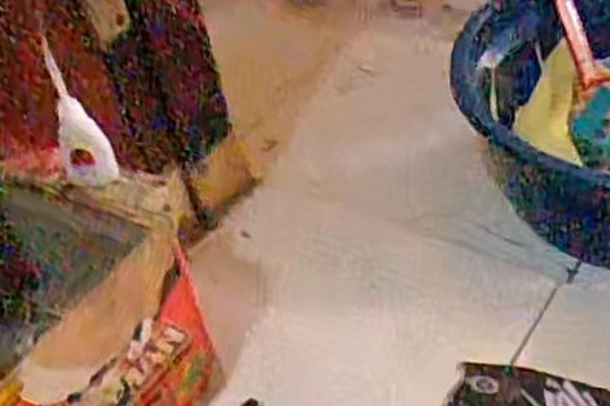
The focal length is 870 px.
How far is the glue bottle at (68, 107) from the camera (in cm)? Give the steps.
Opposite edges: (43, 34), (93, 185)
True size ~ 10.5 cm
Apparent size = sqrt((93 - 43)**2 + (185 - 34)**2) = 159 px
Distance = focal length * true size / apparent size = 870 * 10.5 / 159 = 57.5 cm
